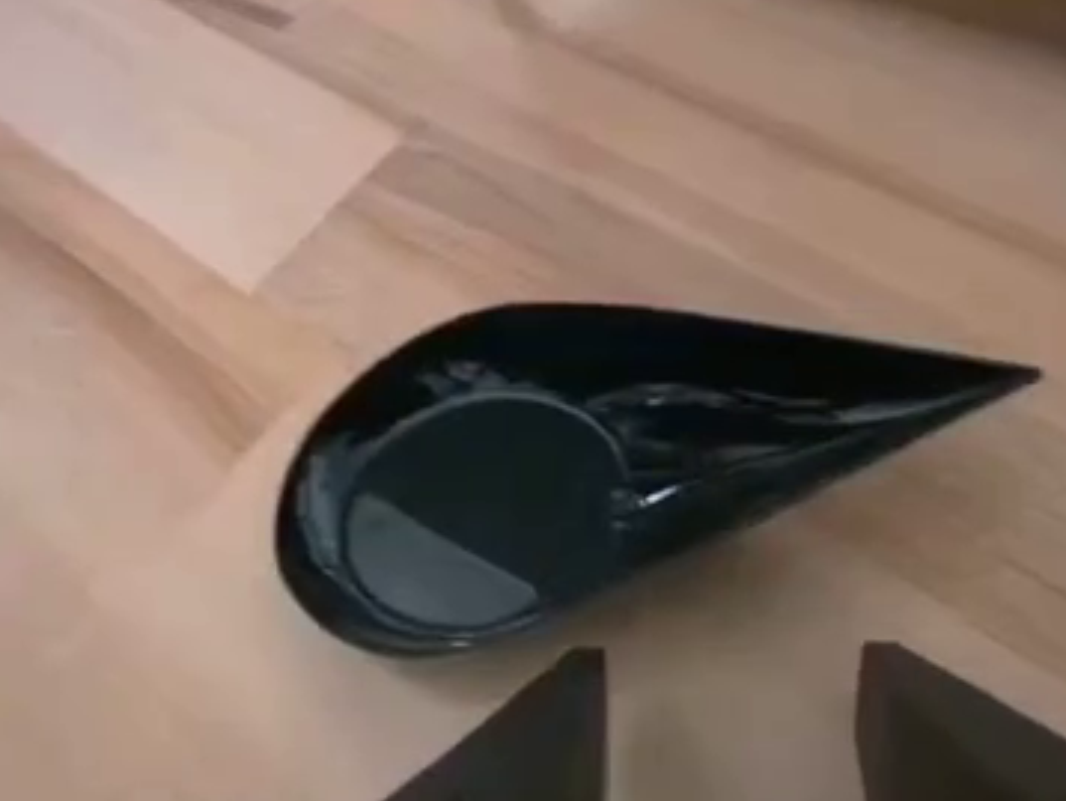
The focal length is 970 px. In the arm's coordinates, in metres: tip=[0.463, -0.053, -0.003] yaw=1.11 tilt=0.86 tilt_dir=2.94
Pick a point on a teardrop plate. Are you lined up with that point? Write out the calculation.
Teardrop plate: pixel (570, 477)
Going straight down, the gripper lands at: (761, 710)
Offset right in the image ≈ -0.017 m
Offset up in the image ≈ 0.024 m
Image right, in the arm's axes = (cos(yaw), sin(yaw)) = (cos(1.11), sin(1.11)) = (0.445, 0.896)
Image up, in the arm's axes = (-sin(yaw), cos(yaw)) = (-0.896, 0.445)
Move = offset right × image right + offset up × image up = -0.017 × (0.445, 0.896) + 0.024 × (-0.896, 0.445) = (-0.029, -0.005) m
New position = tip + move = (0.463, -0.053) + (-0.029, -0.005) = (0.434, -0.058) m
Distance to move = √((-0.029)² + (-0.005)²) = 0.029 m
Lined up (within 0.02 m)? 0.029 ≥ 0.02, so no
